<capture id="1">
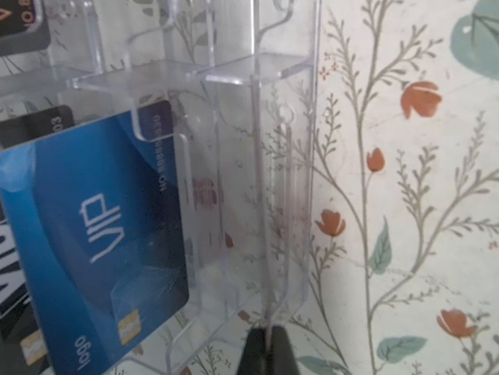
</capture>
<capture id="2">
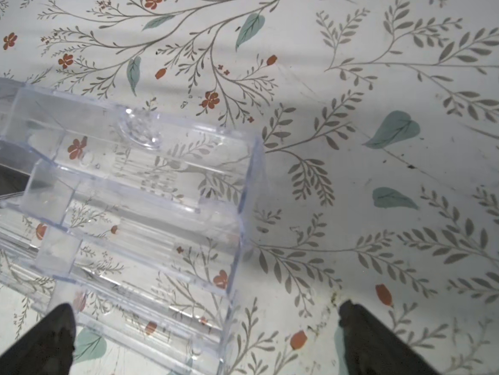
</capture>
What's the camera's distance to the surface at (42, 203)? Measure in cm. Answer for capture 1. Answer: Approximately 10.4 centimeters
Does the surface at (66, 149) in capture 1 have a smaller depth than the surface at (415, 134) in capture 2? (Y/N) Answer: Y
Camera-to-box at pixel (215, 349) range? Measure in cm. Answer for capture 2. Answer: Approximately 16.9 centimeters
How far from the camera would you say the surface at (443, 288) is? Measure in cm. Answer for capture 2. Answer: Approximately 16.5 centimeters
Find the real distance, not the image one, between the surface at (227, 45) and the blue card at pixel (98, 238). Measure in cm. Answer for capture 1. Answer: Approximately 7.5 centimeters
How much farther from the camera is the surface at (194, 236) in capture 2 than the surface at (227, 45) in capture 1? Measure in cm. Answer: 4.5 centimeters
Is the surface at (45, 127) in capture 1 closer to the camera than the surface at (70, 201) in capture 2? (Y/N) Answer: Y
